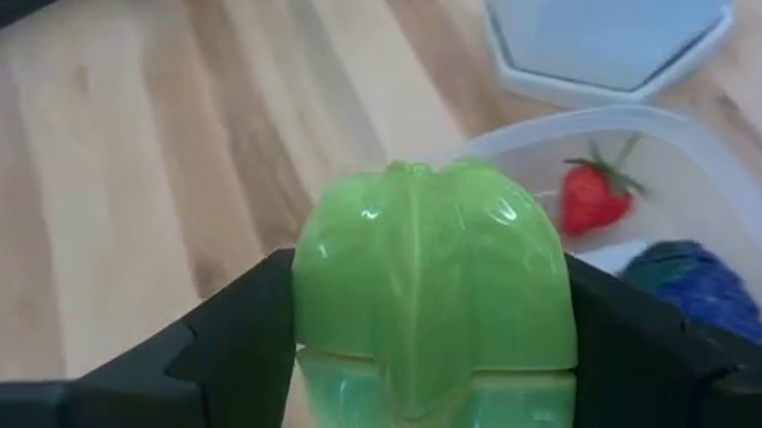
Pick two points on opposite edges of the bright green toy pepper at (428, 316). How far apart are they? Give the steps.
Actual span ≈ 4.4 cm
Edges: (296, 316), (571, 316)
Span in the image = 571 − 296 = 275 px
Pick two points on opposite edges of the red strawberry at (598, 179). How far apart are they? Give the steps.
Actual span ≈ 3.6 cm
Edges: (596, 147), (603, 225)
Span in the image = √((603 − 596)² + (225 − 147)²) = 78 px
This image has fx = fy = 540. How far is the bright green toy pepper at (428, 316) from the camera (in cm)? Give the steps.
Distance from the camera = focal length × actual span ÷ span in the image = 540 × 4.4 ÷ 275 = 8.6 cm
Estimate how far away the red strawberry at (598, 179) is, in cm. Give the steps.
Distance from the camera = focal length × actual span ÷ span in the image = 540 × 3.6 ÷ 78 = 24.9 cm
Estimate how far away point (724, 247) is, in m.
0.231
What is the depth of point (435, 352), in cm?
7.9
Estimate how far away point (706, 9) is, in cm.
22.2
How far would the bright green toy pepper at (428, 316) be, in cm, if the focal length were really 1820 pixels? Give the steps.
Distance from the camera = focal length × actual span ÷ span in the image = 1820 × 4.4 ÷ 275 = 29.1 cm
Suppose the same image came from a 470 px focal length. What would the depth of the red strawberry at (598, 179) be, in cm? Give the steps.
Distance from the camera = focal length × actual span ÷ span in the image = 470 × 3.6 ÷ 78 = 21.7 cm
